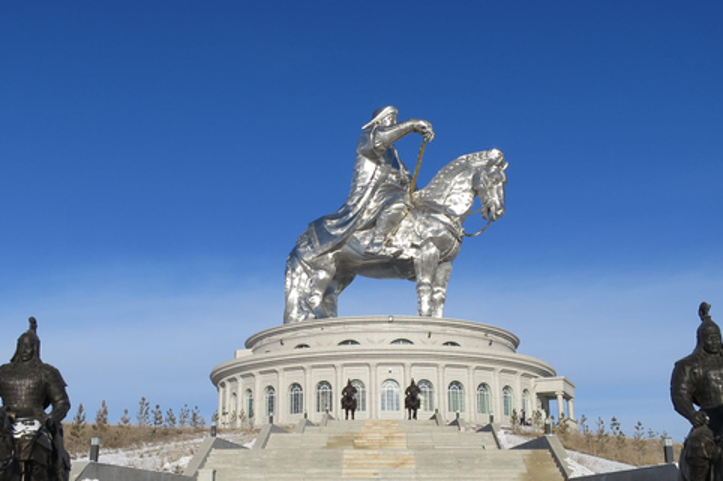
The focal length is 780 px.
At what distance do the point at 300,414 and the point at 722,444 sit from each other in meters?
33.3

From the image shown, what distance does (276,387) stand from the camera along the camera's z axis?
4118cm

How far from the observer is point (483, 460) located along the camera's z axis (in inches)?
781

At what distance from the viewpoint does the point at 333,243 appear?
41527 millimetres

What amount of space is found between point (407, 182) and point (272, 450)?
2285cm

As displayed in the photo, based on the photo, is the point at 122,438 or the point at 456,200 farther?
the point at 456,200

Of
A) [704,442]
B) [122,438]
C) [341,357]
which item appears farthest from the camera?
[341,357]

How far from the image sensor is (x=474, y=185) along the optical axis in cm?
4216

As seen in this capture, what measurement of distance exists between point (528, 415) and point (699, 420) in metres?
35.5

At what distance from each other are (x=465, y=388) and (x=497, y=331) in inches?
194

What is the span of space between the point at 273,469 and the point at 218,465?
145cm

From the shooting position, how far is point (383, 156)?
1635 inches

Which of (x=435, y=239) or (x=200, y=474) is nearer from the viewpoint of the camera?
(x=200, y=474)

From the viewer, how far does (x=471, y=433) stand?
25.7 m

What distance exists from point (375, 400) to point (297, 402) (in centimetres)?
446

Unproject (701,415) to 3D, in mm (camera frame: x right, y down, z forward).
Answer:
(3728, 1934, 8616)

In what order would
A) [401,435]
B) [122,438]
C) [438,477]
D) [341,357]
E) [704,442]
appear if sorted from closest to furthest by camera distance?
[704,442] → [438,477] → [401,435] → [122,438] → [341,357]

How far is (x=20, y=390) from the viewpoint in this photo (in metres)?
9.24

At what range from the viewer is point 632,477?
57.6ft

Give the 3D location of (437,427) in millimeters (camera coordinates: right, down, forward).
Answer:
(2557, 6342, 26169)

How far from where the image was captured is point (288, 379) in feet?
134

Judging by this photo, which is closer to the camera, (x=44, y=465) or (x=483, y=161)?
(x=44, y=465)

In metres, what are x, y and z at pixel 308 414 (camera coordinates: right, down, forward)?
(-2.70, 8.84, 39.17)
